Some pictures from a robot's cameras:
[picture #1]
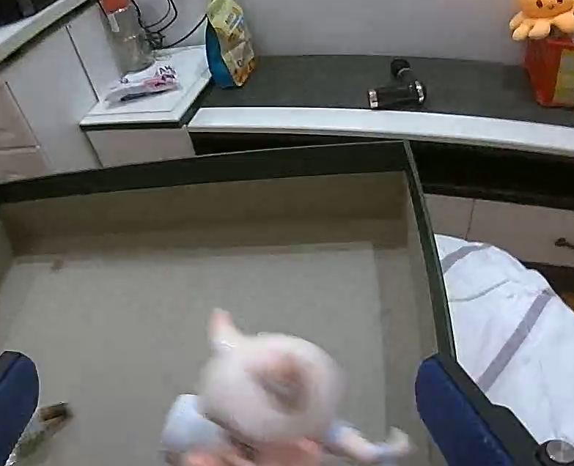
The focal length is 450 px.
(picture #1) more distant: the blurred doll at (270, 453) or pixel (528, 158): pixel (528, 158)
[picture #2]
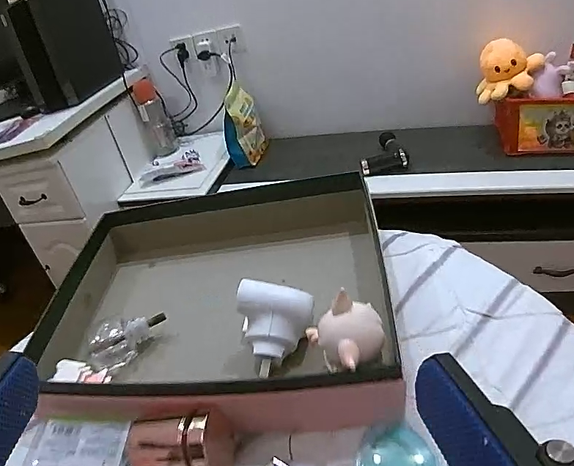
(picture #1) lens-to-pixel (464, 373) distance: 9.8 cm
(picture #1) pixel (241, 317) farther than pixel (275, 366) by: 12.1 cm
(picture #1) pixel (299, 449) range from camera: 12.0 cm
